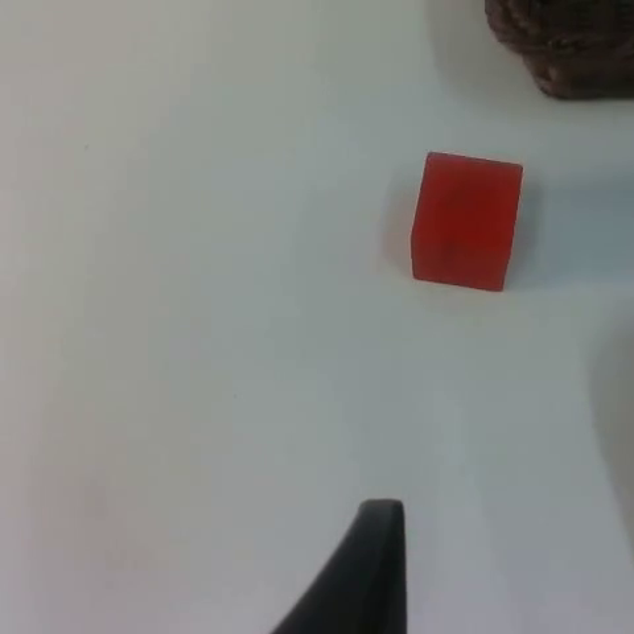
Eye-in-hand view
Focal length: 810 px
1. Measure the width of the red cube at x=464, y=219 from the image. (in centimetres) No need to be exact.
5 centimetres.
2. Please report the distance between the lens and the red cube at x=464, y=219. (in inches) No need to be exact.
15 inches.
